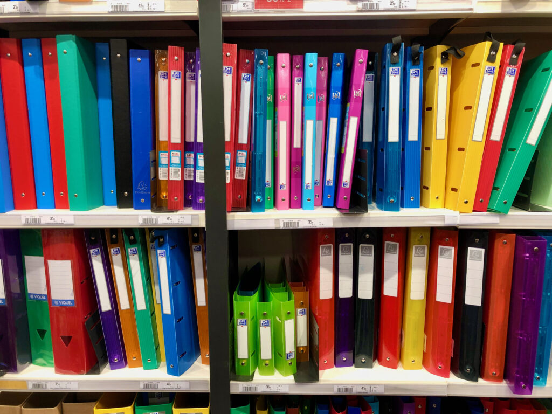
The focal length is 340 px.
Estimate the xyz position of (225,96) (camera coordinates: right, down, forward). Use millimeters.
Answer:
(-144, -317, 965)

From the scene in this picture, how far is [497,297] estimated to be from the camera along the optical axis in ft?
3.41

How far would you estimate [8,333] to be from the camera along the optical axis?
108 cm

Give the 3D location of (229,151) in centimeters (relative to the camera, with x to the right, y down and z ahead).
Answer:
(-14, -16, 99)

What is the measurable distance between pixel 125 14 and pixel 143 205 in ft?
1.78

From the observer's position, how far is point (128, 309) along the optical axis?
1.11 m

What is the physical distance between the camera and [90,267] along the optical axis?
1.11m

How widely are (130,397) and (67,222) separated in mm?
685

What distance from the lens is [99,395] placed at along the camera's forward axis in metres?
1.29

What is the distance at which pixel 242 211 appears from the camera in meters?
1.04

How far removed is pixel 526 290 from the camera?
1.02 m

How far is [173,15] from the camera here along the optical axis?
0.94m

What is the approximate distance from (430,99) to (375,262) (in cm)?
53

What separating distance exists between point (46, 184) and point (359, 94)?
100 centimetres

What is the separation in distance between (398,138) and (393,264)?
40 cm

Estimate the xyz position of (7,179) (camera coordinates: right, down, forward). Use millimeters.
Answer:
(-823, -84, 1034)

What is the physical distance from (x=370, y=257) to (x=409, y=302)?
0.20 meters

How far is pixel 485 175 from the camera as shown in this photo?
1.01 meters
